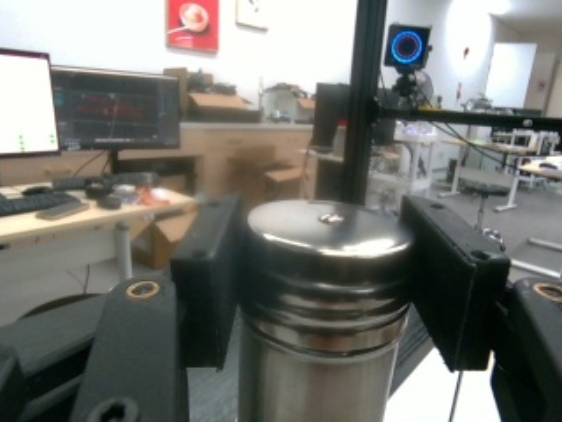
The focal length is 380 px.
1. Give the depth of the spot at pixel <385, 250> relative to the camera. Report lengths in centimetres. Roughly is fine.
approximately 8 centimetres
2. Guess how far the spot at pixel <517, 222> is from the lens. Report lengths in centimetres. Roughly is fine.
approximately 373 centimetres
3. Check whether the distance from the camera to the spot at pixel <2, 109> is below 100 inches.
yes
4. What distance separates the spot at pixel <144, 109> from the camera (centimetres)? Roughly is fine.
approximately 163 centimetres
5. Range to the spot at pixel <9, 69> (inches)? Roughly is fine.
approximately 50 inches
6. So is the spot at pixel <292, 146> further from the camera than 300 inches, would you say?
no
